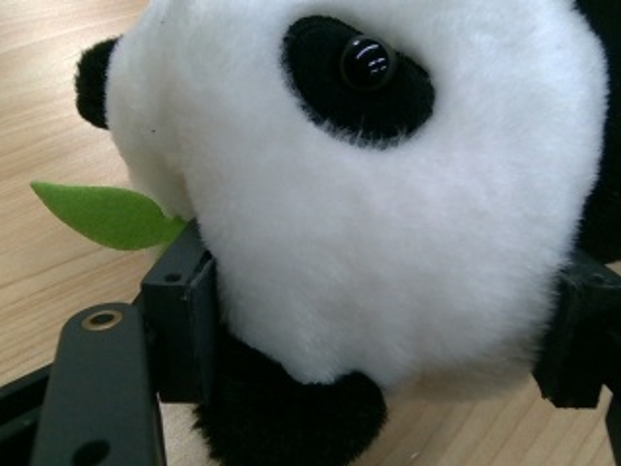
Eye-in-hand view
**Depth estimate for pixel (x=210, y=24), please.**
It's about 0.068 m away.

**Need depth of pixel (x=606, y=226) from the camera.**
Roughly 0.076 m from the viewpoint.

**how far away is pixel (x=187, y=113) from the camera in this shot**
I'd say 0.073 m.

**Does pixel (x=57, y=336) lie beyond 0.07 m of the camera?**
yes

